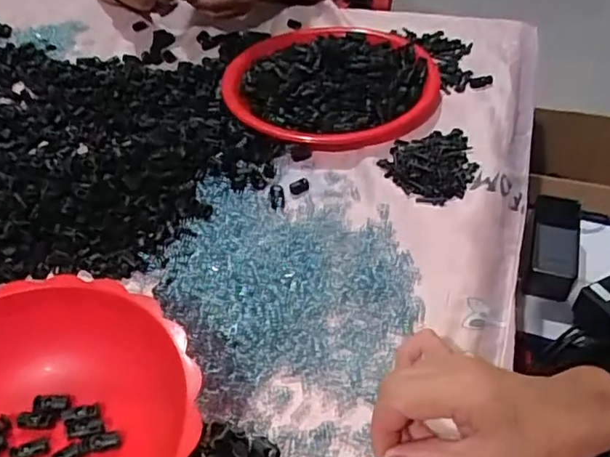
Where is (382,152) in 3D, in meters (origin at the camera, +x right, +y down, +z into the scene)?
(0.088, -0.086, 0.658)

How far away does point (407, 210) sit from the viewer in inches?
22.62

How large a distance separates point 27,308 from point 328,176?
1.076ft

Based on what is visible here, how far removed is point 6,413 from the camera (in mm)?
438

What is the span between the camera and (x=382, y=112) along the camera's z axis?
2.212ft

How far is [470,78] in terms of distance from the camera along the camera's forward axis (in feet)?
2.47

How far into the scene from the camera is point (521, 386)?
1.103 ft

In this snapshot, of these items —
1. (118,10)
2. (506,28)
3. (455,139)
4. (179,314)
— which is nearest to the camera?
(179,314)

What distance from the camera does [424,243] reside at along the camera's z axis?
541 millimetres

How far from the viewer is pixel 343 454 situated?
0.41m

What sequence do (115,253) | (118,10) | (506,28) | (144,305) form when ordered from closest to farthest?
(144,305) → (115,253) → (506,28) → (118,10)

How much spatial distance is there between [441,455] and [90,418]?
0.27m

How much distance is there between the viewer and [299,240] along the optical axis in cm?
54.9

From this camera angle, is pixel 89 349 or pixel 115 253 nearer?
pixel 89 349

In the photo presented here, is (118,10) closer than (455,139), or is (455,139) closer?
(455,139)

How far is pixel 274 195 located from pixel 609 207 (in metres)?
0.81

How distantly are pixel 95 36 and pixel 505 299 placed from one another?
740 millimetres

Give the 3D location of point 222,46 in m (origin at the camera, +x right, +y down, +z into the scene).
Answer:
(-0.121, -0.269, 0.866)

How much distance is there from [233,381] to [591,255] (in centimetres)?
51.9

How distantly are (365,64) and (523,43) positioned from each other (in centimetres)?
24.8

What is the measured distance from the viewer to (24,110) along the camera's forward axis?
0.74m

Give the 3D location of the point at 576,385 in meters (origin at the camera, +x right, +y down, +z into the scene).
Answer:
(0.163, 0.094, 0.341)

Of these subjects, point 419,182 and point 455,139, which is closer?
point 419,182
